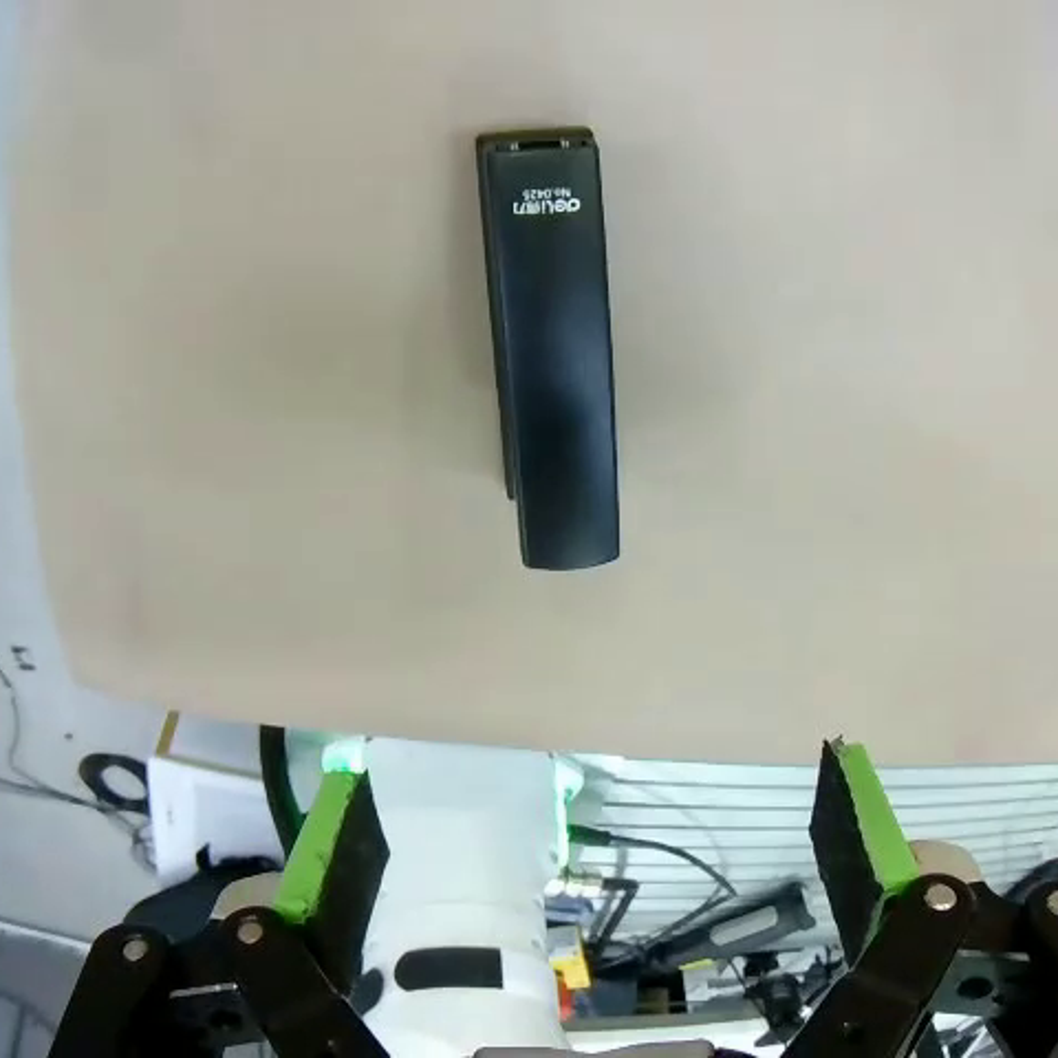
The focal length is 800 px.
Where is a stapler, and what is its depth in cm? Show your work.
Position in the image: (549, 342)
Edge pixels: (494, 354), (611, 344)
Size in pixels = √((611 − 494)² + (354 − 344)²) = 117 px
Physical size ≈ 3.0 cm
Depth = focal length × physical size / size in pixels = 800 × 3.0 / 117 = 20.5 cm
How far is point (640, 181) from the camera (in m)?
0.22
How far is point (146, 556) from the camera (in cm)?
28.3
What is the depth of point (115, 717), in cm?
151.7
